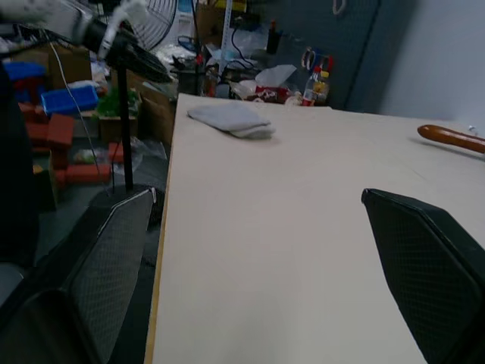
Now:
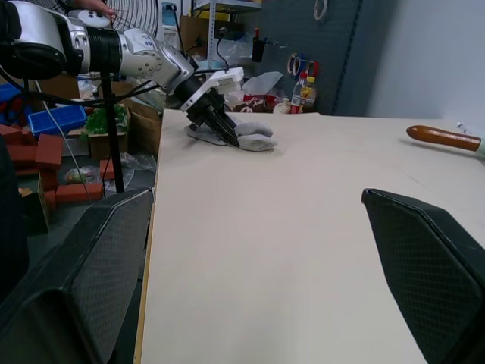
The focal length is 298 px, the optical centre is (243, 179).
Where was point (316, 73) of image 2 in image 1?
[330, 68]
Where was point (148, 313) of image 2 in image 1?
[161, 280]
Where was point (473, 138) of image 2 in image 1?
[483, 140]
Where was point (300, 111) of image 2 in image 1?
[312, 104]
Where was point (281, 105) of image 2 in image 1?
[293, 99]
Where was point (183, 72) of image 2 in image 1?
moved
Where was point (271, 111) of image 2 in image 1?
[283, 103]
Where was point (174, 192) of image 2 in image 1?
[187, 173]
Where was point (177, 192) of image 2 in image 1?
[190, 173]
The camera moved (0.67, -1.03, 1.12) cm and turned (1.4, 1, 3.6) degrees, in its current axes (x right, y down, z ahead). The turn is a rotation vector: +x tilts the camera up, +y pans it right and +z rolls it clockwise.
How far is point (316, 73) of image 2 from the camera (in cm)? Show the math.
In image 1: (330, 68)
Lens distortion: small
Without the rotation = (330, 68) rotated by (-1.4, -1, -3.6) degrees = (317, 72)
Parallax in x = 317 - 316 = 1 px, too small to triangulate
Depth by eye ≈ 115.6 cm
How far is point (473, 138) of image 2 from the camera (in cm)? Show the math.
In image 1: (483, 140)
Lens distortion: small
Without the rotation = (483, 140) rotated by (-1.4, -1, -3.6) degrees = (471, 133)
Parallax in y = 133 - 138 = -5 px, too small to triangulate
Depth by eye ≈ 57.9 cm
